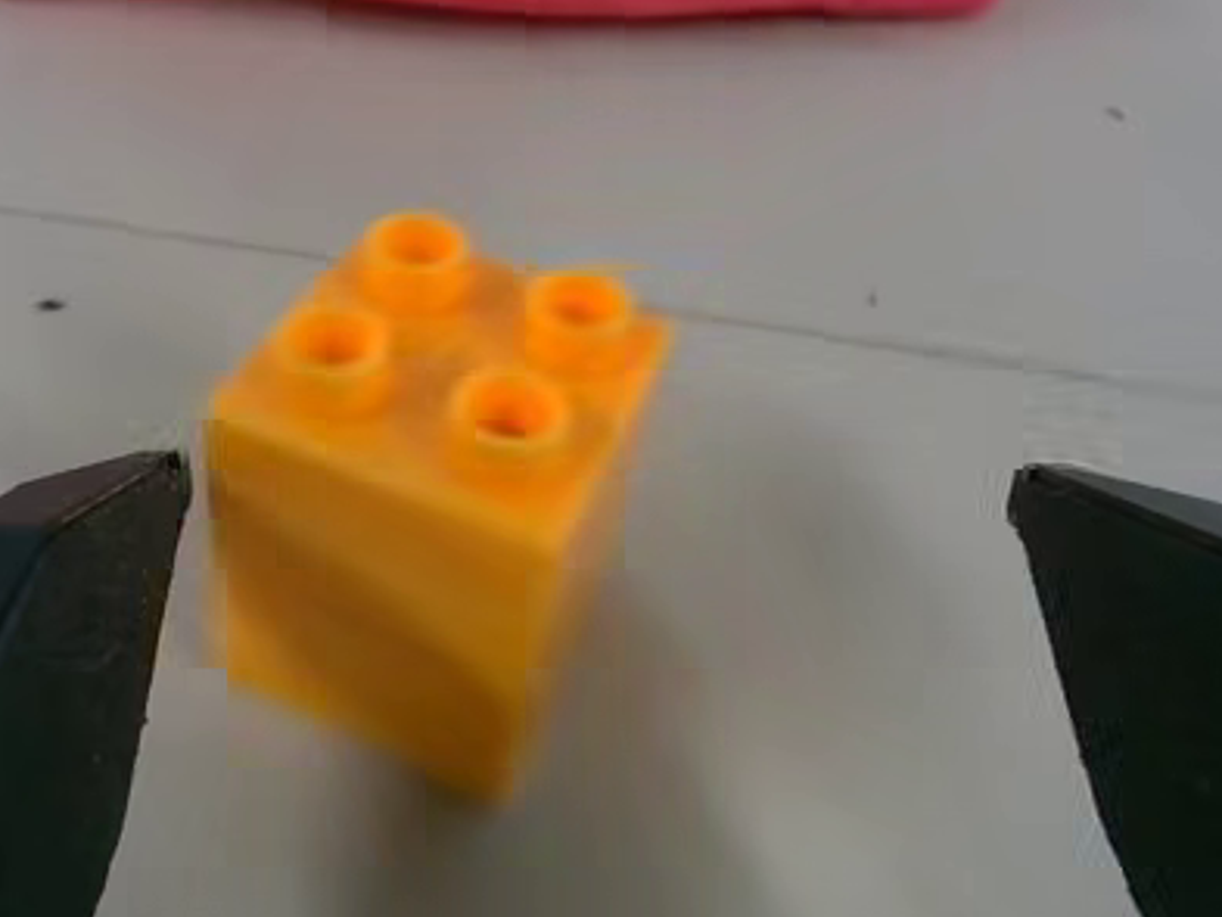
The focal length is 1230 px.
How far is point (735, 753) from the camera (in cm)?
13.1
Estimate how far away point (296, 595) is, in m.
0.116
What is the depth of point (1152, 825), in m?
0.080
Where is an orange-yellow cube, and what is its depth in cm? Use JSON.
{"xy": [424, 436], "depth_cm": 10.8}
